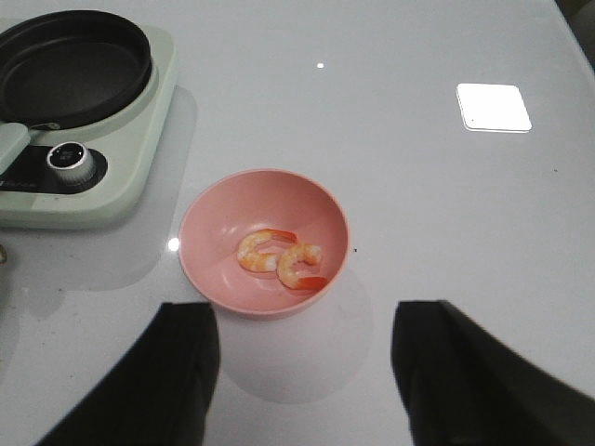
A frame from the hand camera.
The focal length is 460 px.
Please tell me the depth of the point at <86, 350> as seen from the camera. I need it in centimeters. 36.3 cm
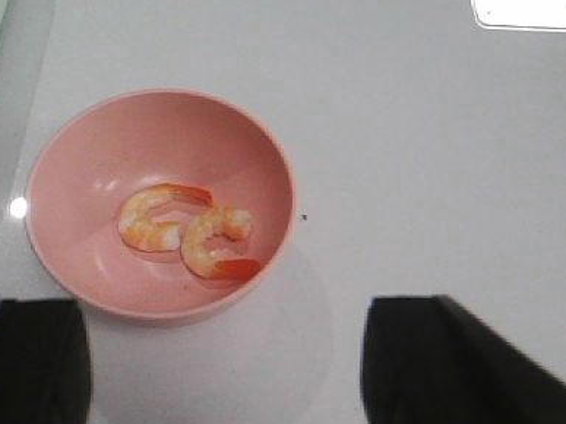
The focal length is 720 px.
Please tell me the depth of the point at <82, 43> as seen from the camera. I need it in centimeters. 47.7 cm
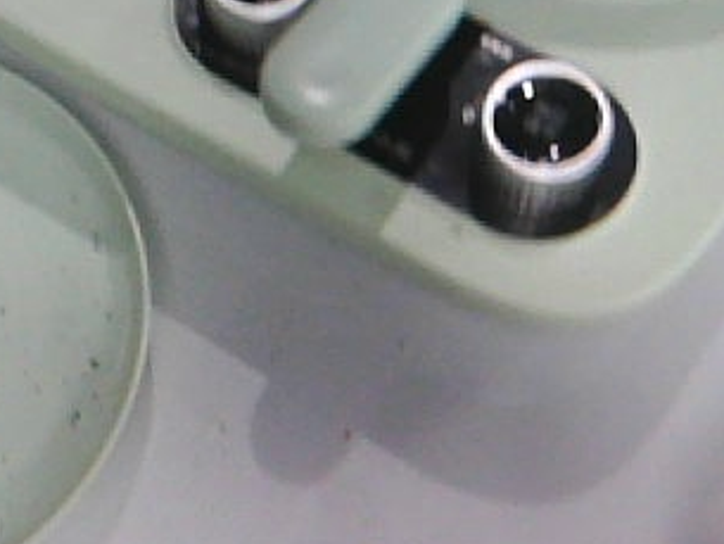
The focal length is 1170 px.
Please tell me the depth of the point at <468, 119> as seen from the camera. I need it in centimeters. 31.2 cm
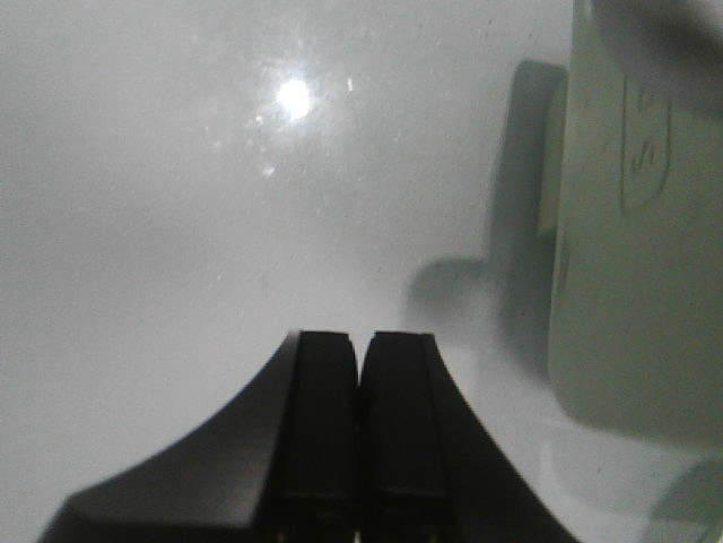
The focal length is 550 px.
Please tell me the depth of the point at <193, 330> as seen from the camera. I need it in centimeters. 27.9 cm
